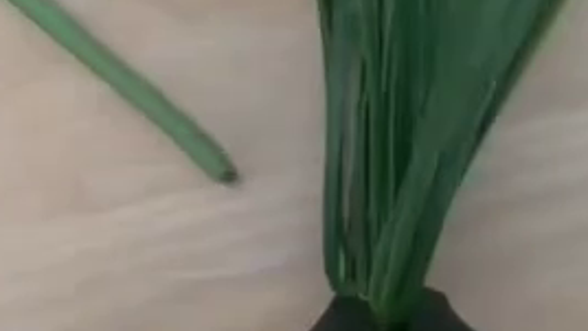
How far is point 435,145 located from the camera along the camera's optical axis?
108 mm

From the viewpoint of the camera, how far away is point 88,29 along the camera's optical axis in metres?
0.123

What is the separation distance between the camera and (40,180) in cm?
12.2

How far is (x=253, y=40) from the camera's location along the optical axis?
0.392ft

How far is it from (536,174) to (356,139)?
3.0 centimetres

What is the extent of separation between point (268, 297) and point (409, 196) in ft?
0.096

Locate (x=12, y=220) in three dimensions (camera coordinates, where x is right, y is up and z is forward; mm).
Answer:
(-48, -10, 122)

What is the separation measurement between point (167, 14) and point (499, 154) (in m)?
0.060

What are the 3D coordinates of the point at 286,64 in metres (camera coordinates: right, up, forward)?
(-0.001, 0.017, 0.119)

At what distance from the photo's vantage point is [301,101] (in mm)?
118

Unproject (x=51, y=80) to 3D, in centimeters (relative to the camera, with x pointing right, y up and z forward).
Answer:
(-4.1, 1.4, 12.3)

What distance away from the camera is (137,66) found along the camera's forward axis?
0.399ft

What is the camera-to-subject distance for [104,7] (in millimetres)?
123

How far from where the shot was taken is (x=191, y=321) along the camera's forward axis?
118 mm

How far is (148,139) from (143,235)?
0.016m

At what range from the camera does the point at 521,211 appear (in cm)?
11.3

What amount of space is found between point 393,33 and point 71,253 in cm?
6.5
